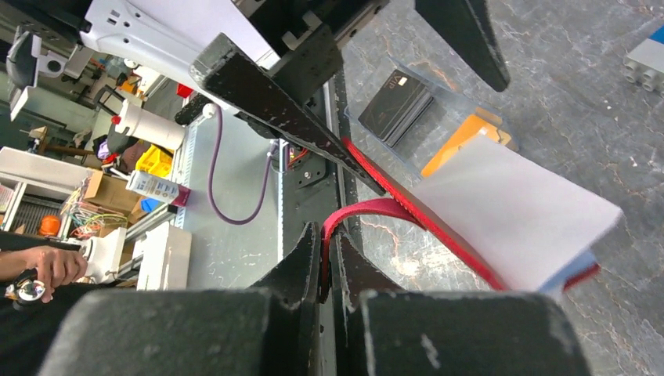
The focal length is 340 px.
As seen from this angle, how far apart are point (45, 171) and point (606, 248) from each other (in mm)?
3920

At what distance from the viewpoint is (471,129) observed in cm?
36.3

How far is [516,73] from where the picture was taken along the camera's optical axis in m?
0.382

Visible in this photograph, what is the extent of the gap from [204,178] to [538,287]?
2.495 feet

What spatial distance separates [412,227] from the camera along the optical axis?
0.408m

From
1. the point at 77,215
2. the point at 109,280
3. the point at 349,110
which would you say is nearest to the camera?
the point at 349,110

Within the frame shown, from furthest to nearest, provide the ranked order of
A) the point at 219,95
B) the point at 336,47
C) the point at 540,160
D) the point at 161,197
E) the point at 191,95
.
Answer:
1. the point at 191,95
2. the point at 161,197
3. the point at 540,160
4. the point at 336,47
5. the point at 219,95

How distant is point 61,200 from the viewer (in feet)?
10.518

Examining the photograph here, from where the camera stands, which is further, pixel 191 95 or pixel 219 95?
pixel 191 95

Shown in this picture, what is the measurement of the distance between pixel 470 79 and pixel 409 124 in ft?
0.302

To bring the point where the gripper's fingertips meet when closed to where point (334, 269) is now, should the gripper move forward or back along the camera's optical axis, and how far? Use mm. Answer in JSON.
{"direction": "back", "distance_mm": 55}

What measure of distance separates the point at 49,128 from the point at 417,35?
17.335ft

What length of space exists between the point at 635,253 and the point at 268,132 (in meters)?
0.441

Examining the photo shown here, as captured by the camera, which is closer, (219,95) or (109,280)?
(219,95)

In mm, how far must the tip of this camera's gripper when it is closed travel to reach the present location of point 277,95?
64

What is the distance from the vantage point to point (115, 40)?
388mm

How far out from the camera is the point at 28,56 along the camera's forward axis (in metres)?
0.574

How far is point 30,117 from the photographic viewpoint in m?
4.168

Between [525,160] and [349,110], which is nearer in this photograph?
[525,160]

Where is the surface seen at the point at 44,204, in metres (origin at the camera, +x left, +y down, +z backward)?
(2.649, 0.135, -3.100)

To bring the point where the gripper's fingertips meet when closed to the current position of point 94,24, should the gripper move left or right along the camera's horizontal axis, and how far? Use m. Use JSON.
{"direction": "left", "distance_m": 0.263}

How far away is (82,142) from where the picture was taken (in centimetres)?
444.7

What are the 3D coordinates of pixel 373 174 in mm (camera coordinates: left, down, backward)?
(-22, -8, -174)

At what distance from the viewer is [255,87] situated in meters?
0.145

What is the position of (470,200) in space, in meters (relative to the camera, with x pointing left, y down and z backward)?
(-0.084, 0.007, -0.202)

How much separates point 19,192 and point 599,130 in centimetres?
391.6

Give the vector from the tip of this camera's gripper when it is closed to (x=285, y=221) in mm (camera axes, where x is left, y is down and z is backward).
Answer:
(73, 35, -408)
